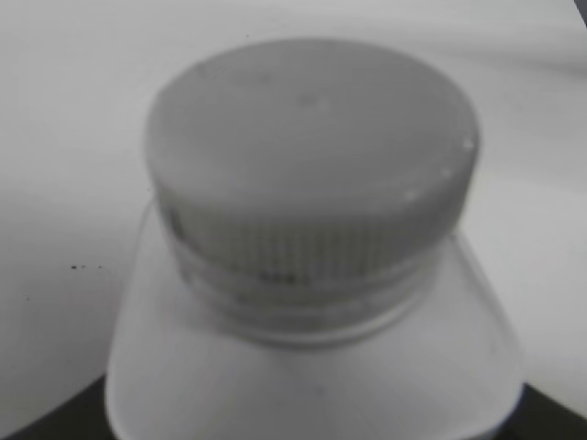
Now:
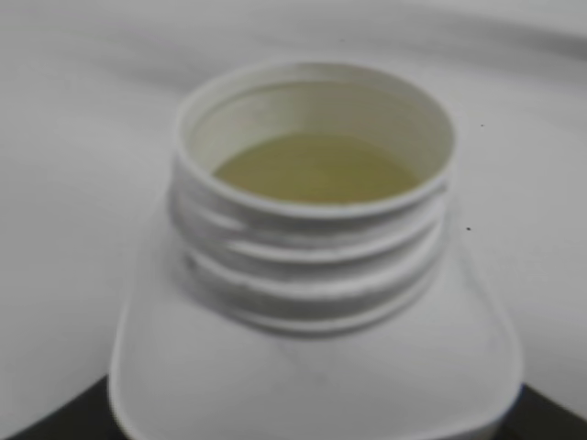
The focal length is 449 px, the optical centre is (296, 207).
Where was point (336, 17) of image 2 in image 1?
out of view
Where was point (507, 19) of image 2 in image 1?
out of view
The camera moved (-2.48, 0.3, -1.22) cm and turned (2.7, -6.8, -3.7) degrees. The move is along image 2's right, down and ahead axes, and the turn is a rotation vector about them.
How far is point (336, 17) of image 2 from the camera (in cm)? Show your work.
In image 1: out of view, so can't triangulate
Depth by eye ≈ 36.3 cm
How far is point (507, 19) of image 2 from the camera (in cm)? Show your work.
In image 1: out of view, so can't triangulate
Depth by eye ≈ 40.9 cm
